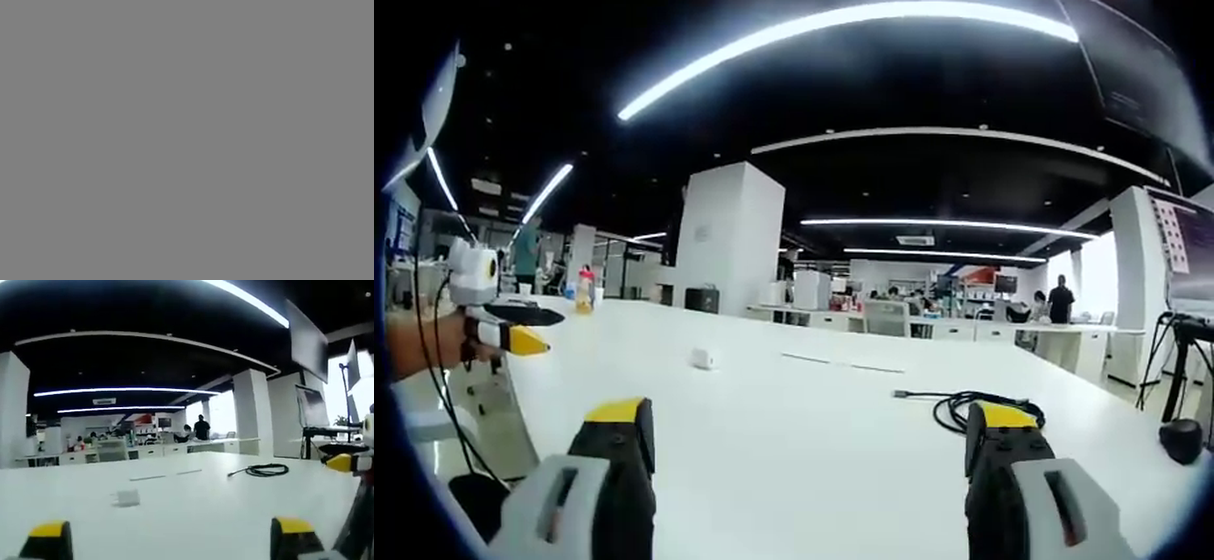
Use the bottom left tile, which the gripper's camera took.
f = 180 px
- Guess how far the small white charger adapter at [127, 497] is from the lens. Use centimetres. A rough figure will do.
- About 33 centimetres from the camera.
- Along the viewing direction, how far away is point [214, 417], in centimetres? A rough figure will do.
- The depth is 610 centimetres.
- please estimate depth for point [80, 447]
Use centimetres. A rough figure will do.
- Roughly 269 centimetres from the viewpoint.
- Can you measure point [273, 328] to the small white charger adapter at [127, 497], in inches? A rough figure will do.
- I get 149 inches.
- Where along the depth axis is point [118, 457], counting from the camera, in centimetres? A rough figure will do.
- It's roughly 211 centimetres from the lens.
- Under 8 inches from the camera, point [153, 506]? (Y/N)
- N
